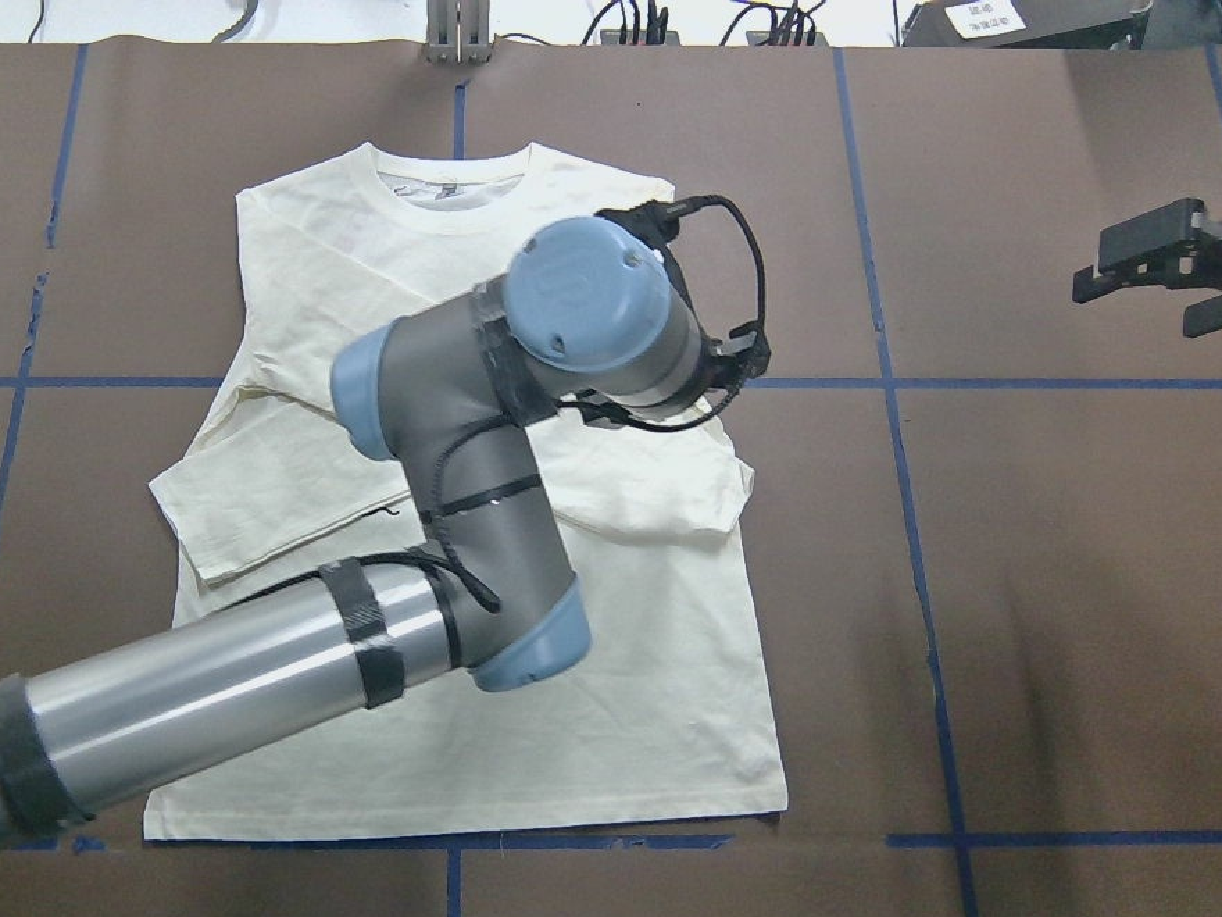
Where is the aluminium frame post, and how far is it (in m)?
(458, 32), 0.991 m
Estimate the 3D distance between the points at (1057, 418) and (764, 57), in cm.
48.1
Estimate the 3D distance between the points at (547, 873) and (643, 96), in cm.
77.2
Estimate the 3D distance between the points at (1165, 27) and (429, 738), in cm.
118.6
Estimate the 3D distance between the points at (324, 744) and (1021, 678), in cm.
57.7
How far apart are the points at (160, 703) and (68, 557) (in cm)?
41.8
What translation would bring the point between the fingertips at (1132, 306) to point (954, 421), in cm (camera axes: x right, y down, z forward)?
-0.5, 5.9, 23.7
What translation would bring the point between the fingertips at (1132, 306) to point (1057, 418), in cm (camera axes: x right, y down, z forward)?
9.0, 5.6, 23.7
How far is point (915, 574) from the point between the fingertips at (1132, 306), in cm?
27.4
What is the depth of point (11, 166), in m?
0.979
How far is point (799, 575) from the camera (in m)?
0.834
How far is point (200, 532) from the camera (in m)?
0.833
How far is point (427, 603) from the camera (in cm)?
51.1
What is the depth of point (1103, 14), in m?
1.107
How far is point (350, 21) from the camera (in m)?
1.196
